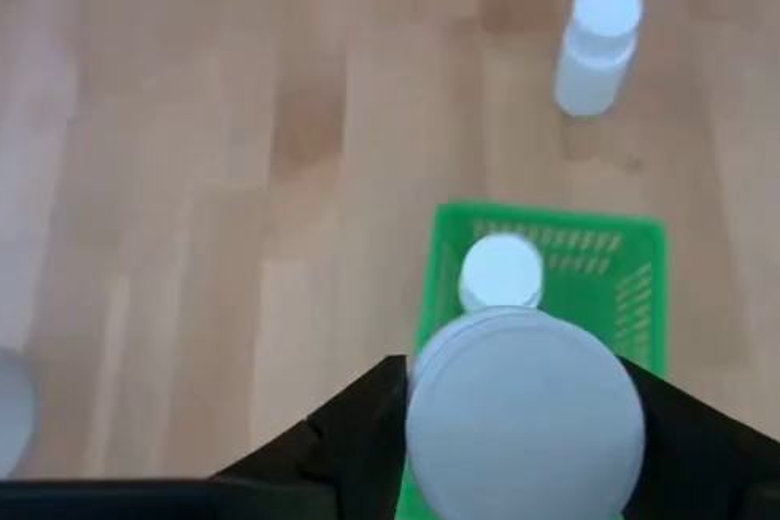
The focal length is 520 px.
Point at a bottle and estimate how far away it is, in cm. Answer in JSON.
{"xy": [598, 45], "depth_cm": 27.2}
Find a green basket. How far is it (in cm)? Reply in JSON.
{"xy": [601, 248], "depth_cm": 26.1}
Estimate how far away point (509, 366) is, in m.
0.077
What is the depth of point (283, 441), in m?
0.069
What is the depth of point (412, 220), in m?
0.314
